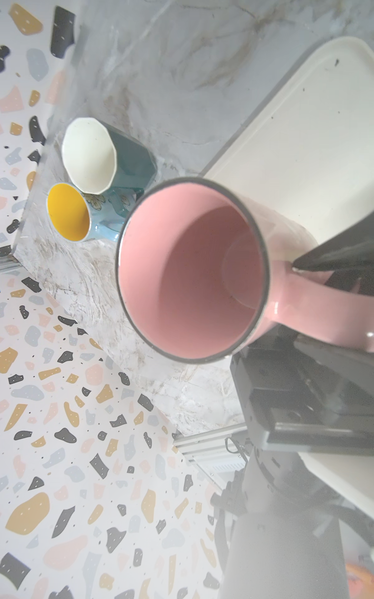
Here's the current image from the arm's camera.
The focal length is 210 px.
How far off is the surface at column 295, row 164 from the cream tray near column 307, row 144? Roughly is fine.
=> ~23 millimeters
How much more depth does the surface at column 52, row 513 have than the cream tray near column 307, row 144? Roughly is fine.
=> ~173 millimeters
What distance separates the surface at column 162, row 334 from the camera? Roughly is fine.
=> ~130 millimeters
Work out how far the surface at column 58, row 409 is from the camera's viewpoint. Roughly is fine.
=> ~535 millimeters
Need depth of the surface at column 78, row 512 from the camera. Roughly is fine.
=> ~460 millimeters
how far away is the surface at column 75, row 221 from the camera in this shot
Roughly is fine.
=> ~363 millimeters
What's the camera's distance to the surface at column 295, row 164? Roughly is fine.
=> ~277 millimeters
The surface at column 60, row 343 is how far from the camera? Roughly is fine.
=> ~621 millimeters
